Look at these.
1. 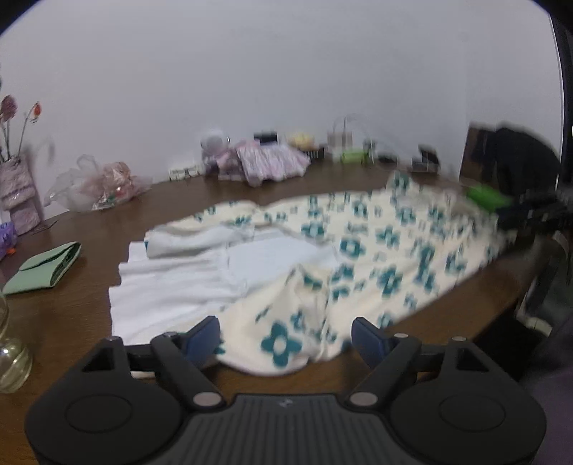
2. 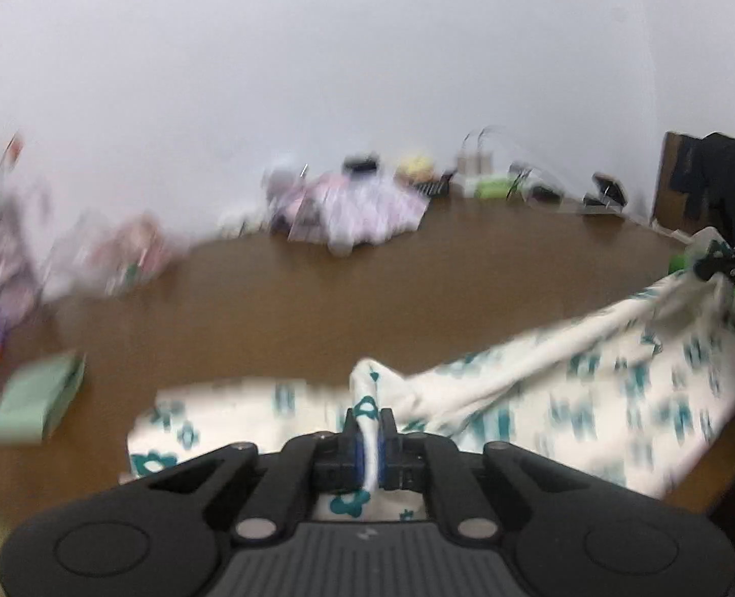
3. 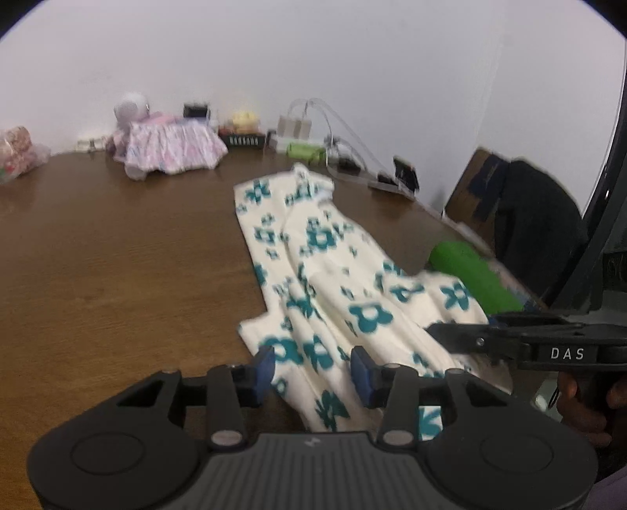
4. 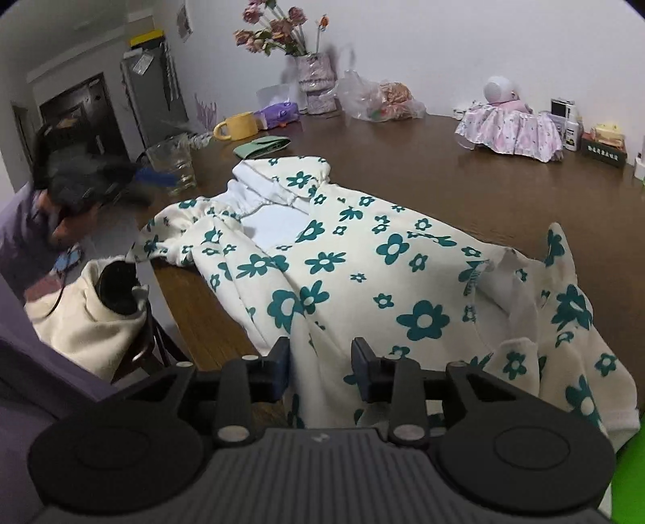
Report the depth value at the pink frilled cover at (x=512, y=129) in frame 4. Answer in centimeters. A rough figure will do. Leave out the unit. 39
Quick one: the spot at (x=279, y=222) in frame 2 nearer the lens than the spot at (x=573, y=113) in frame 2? Yes
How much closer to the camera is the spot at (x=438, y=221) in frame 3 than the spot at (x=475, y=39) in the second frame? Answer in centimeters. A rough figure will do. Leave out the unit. 21
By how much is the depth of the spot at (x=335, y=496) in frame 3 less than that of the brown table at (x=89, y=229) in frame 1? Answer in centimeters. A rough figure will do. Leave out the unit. 39
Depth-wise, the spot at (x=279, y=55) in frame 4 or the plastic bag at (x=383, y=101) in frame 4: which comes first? plastic bag at (x=383, y=101) in frame 4
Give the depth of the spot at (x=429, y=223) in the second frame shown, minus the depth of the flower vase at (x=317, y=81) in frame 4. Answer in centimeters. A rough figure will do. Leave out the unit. -33
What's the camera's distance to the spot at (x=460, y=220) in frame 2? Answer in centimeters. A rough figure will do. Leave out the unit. 60
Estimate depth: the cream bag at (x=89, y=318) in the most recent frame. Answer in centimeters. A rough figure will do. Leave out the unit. 57
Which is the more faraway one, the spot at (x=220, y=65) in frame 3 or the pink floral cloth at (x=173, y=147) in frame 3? spot at (x=220, y=65) in frame 3
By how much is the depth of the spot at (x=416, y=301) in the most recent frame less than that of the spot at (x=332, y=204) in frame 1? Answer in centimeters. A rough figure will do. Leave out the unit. 19
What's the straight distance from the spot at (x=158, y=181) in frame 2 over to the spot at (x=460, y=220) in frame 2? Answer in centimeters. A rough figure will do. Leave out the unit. 61
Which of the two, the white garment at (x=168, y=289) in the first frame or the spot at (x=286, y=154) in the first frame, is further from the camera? spot at (x=286, y=154) in the first frame
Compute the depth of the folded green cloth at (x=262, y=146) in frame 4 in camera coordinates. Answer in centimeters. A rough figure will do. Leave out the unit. 60
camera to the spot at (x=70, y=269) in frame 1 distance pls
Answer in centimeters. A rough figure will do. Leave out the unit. 30
